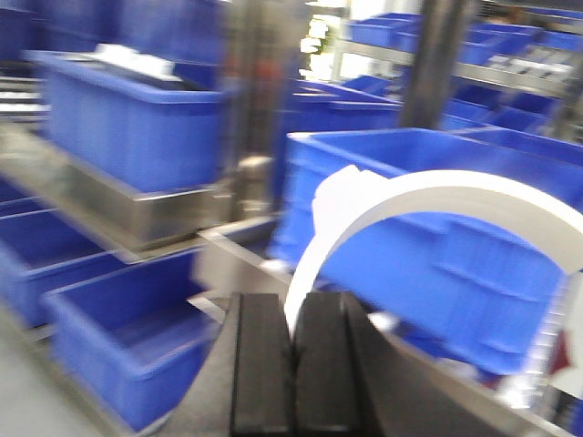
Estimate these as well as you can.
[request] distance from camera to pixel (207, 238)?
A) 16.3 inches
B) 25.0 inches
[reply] B
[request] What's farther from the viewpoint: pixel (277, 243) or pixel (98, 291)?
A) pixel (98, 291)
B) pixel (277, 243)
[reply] A
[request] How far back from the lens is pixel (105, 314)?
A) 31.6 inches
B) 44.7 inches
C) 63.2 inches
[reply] B
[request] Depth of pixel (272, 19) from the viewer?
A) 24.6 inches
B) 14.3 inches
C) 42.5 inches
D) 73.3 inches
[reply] A
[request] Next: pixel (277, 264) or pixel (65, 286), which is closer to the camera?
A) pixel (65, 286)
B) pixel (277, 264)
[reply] B
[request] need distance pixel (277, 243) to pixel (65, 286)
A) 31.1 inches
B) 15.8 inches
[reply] A
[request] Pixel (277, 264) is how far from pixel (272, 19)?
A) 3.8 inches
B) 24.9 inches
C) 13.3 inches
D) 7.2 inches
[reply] C
